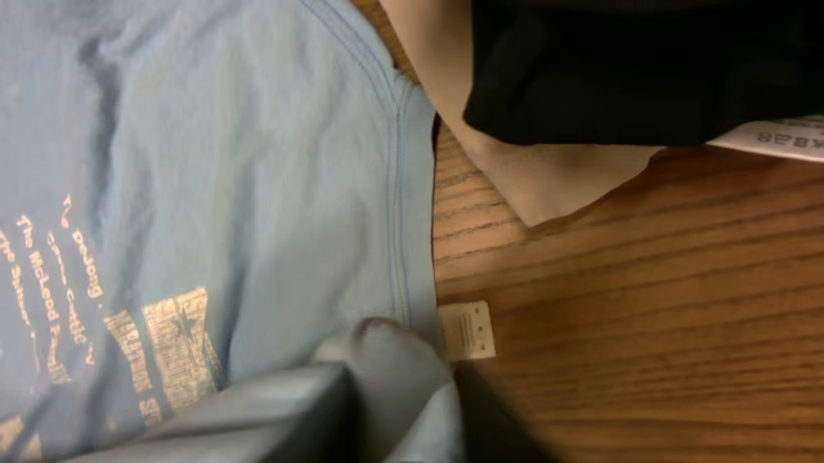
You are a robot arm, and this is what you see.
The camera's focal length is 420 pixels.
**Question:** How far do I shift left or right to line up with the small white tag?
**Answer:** I'd say 27 millimetres to the right.

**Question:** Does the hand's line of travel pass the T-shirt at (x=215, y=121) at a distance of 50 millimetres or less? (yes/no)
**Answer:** No.

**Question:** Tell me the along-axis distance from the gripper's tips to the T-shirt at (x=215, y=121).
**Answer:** About 169 millimetres along the axis.

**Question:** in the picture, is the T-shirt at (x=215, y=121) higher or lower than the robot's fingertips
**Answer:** The T-shirt at (x=215, y=121) is higher in the picture.

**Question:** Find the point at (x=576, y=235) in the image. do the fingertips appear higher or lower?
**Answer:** In the image, the fingertips appear lower than the point at (x=576, y=235).

